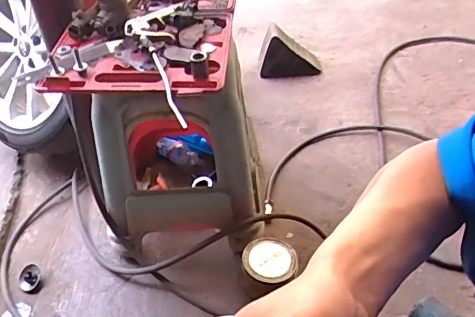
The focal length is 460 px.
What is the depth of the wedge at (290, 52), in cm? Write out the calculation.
Endpoints: (258, 61), (319, 61)
True span ~ 22.6 cm
Span in pixels = 319 - 258 = 61 px
Distance = focal length * true span / span in pixels = 460 * 22.6 / 61 = 170.4 cm
